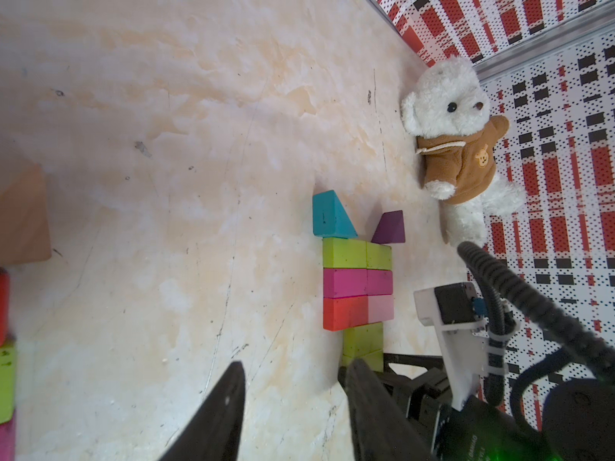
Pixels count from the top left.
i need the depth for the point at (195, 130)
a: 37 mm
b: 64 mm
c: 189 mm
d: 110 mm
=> c
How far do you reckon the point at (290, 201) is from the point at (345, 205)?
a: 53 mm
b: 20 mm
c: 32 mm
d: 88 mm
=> d
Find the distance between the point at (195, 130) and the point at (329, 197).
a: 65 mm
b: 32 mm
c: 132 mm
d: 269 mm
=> c
